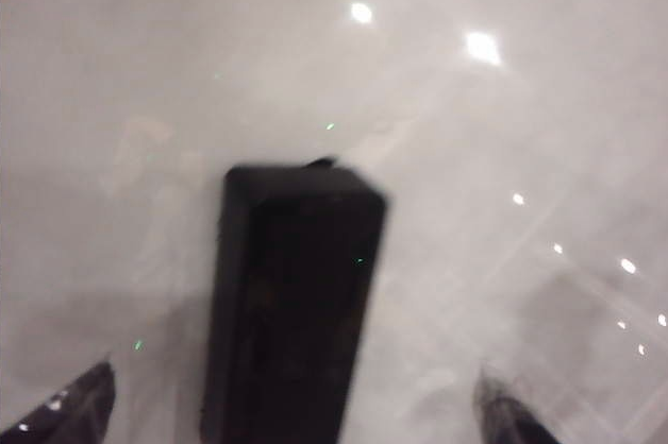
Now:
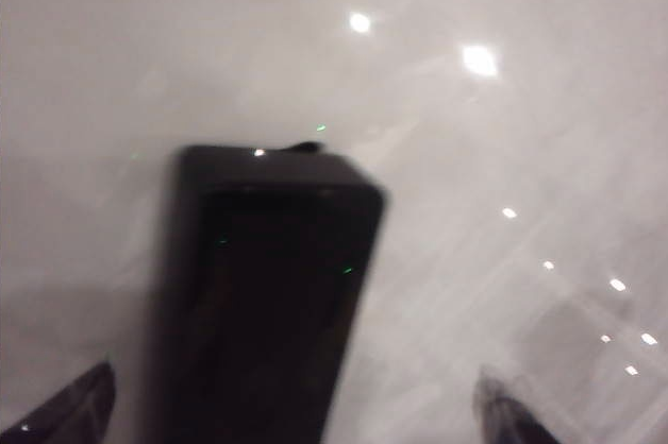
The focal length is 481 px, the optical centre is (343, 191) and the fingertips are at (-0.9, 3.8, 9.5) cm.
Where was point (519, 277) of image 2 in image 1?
[528, 262]
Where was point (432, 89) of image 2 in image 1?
[435, 87]
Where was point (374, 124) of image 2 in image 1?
[381, 119]
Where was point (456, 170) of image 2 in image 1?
[464, 160]
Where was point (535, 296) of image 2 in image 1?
[544, 279]
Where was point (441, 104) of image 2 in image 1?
[445, 100]
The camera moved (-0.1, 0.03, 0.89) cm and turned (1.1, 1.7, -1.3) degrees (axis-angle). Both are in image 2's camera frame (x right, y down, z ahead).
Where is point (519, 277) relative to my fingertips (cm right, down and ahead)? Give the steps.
In image 1: (528, 262)
Lens distortion: small
Corrected for the turn = (528, 262) rotated by (-1.1, -1.7, 1.3) degrees = (511, 275)
Parallax in x = 511 - 519 = -8 px, too small to triangulate
Depth by eye: about 20.4 cm
Right of the camera = (x - centre x) * depth / focal length = (519 - 343) * 20.4 / 481 = 7.5 cm
Down from the camera = (y - centre y) * depth / focal length = (277 - 191) * 20.4 / 481 = 3.6 cm
Offset = (right, down, depth) - fingertips = (7.5, 3.6, 20.4) - (-0.9, 3.8, 9.5) = (8.4, -0.2, 10.9) cm
Between the fingers? no
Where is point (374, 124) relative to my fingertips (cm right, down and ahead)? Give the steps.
In image 1: (381, 119)
Lens distortion: small
Corrected for the turn = (381, 119) rotated by (-1.1, -1.7, 1.3) degrees = (368, 129)
Parallax in x = 368 - 374 = -6 px, too small to triangulate
Depth by eye: about 14.6 cm
Right of the camera = (x - centre x) * depth / focal length = (374 - 343) * 14.6 / 481 = 0.9 cm
Down from the camera = (y - centre y) * depth / focal length = (124 - 191) * 14.6 / 481 = -2.0 cm
Offset = (right, down, depth) - fingertips = (0.9, -2.0, 14.6) - (-0.9, 3.8, 9.5) = (1.8, -5.8, 5.1) cm
Between the fingers? no
